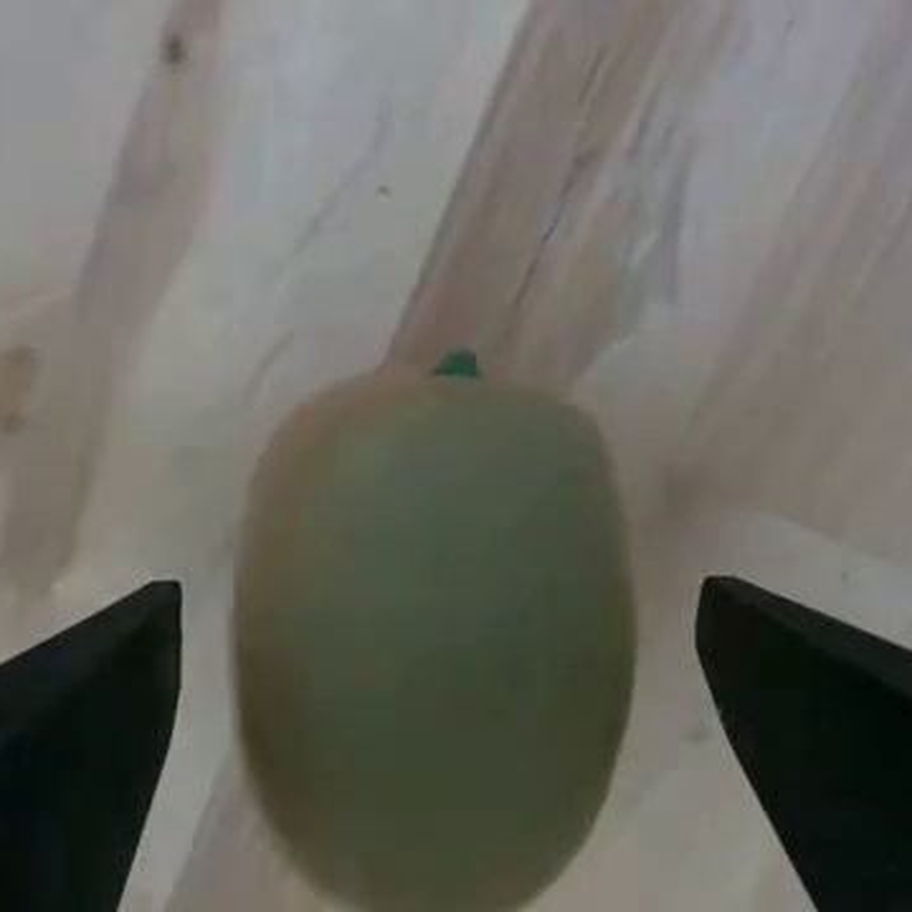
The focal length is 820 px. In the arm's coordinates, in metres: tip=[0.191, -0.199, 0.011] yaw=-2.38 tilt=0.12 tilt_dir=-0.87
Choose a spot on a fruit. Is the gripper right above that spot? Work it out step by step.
Fruit: at (431, 637)
Spot straight below the gripper: (436, 607)
Error right in the picture ≈ -0.001 m
Error up in the picture ≈ 0.003 m
Picture right, in the arm's axes = (cos(yaw), sin(yaw)) = (cos(-2.38), sin(-2.38)) = (-0.724, -0.690)
Picture up, in the arm's axes = (-sin(yaw), cos(yaw)) = (0.690, -0.724)
Move = error right · picture right + error up · picture up = -0.001 · (-0.724, -0.690) + 0.003 · (0.690, -0.724) = (0.003, -0.001) m
Target = tip + move = (0.191, -0.199) + (0.003, -0.001) = (0.194, -0.200) m
Length of the move = √(0.003² + (-0.001)²) = 0.003 m
Lined up (within 0.02 m)? 0.003 < 0.02, so yes
